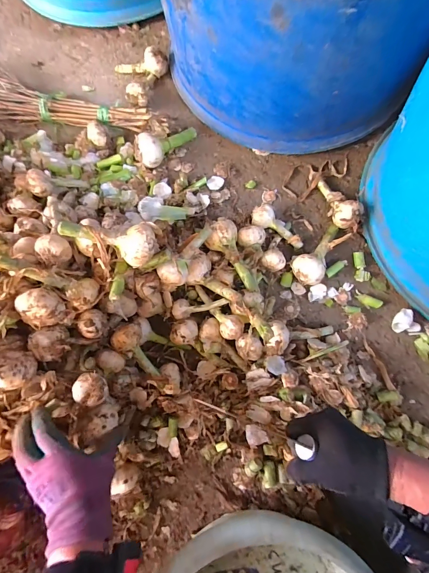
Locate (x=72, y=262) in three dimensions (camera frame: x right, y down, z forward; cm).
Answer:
(-22.4, -3.7, 46.3)

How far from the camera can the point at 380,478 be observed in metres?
0.281

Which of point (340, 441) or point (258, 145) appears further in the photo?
point (258, 145)

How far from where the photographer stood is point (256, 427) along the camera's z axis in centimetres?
49.1

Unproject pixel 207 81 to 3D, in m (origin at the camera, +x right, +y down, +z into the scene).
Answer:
(-0.014, -0.389, 0.560)

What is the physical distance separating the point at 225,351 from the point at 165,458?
8.08 inches

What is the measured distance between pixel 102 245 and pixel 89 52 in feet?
2.157

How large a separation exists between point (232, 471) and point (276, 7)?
687 mm

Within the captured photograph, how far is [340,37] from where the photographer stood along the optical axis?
40.6cm

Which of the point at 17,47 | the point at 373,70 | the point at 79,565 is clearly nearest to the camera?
the point at 79,565

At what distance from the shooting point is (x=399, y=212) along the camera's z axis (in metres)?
0.500

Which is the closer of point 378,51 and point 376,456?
point 376,456

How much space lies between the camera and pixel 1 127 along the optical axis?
673mm

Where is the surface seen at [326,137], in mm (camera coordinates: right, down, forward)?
(232, -307, 608)

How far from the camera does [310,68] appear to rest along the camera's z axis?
1.471ft

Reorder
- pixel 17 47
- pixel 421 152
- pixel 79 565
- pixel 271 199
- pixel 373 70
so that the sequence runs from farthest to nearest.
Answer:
pixel 17 47
pixel 271 199
pixel 373 70
pixel 421 152
pixel 79 565

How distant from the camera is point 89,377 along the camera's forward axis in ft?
1.315

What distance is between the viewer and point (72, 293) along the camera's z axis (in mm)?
410

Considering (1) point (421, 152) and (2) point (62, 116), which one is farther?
(2) point (62, 116)

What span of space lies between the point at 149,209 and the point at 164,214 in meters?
0.030

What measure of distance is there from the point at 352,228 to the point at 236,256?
0.802ft

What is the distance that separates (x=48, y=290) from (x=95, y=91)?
0.577 m

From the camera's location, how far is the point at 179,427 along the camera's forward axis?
50.6 centimetres
